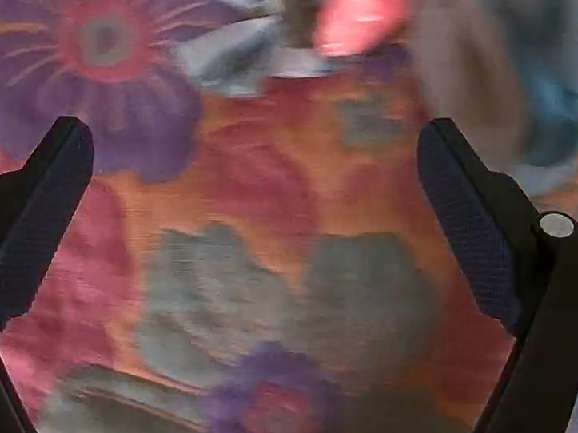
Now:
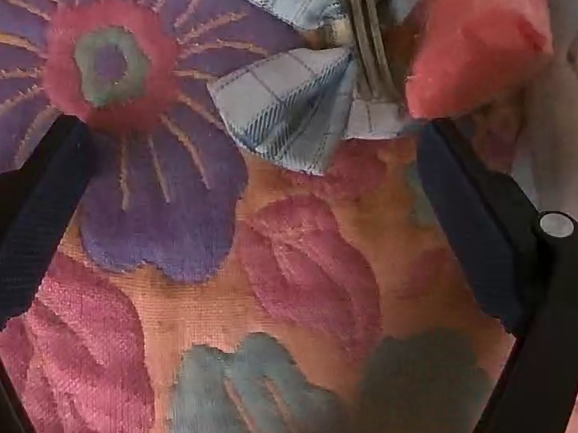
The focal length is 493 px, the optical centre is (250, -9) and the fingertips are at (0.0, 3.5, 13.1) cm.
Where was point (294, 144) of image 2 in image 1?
[235, 80]
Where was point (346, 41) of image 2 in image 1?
[278, 11]
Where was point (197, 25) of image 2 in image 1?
[170, 11]
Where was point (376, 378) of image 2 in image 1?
[319, 268]
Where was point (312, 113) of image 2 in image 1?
[251, 62]
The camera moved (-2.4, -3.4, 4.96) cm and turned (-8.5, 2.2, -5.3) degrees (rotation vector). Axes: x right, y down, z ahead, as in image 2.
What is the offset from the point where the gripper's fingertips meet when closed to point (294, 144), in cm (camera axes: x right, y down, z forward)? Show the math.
Same point in image 1: (235, 80)
Lens distortion: small
With the camera's turn undone = (235, 80) rotated by (8.5, -2.2, 5.3) degrees = (212, 4)
Disparity in y = 4 − 144 = -140 px
Pixels from centre = 4 − (-9) = 13 px
Depth = (focal length × move down − pixels from centre × move ahead) / disparity = (493 × (-3.4) − 13 × 4.96) / (-140) = (-1676.2 − 64.48) / (-140) = -1740.68 / (-140) = 12.4 cm
Right of the camera ≈ 1.1 cm
Down from the camera ≈ 4.0 cm
From the fingertips = (right, down, depth) − fingertips = (1.1, 4.0, 12.4) − (0.0, 3.5, 13.1) = (1.1, 0.5, -0.7) cm
Between the fingers? yes
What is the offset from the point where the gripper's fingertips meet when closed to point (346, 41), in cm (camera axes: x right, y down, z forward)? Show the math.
Same point in image 1: (278, 11)
Lens distortion: small
With the camera's turn undone = (278, 11) rotated by (8.5, -2.2, 5.3) degrees = (261, -61)
Disparity in y = -61 − 41 = -102 px
Pixels from centre = -61 − (-9) = -52 px
Depth = (focal length × move down − pixels from centre × move ahead) / disparity = (493 × (-3.4) − (-52) × 4.96) / (-102) = (-1676.2 − (-257.92)) / (-102) = -1418.28 / (-102) = 13.9 cm
Right of the camera = (x − centre x) × depth / focal length = (346 − 250) × 13.9 / 493 = 2.7 cm
Down from the camera = (y − centre y) × depth / focal length = (41 − (-9)) × 13.9 / 493 = 1.4 cm
From the fingertips = (right, down, depth) − fingertips = (2.7, 1.4, 13.9) − (0.0, 3.5, 13.1) = (2.7, -2.1, 0.8) cm
Between the fingers? maybe
